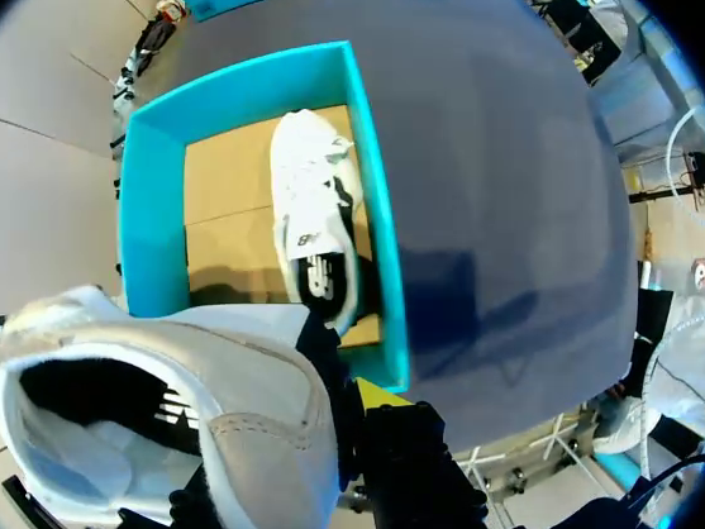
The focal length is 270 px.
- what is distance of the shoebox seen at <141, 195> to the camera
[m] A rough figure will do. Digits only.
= 0.26
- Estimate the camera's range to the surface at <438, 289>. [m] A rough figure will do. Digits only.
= 0.36
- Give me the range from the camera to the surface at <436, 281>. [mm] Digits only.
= 362
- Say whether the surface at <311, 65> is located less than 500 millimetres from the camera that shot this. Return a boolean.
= true
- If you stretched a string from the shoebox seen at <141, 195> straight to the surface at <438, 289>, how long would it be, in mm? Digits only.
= 424
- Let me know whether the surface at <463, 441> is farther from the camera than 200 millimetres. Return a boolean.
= true
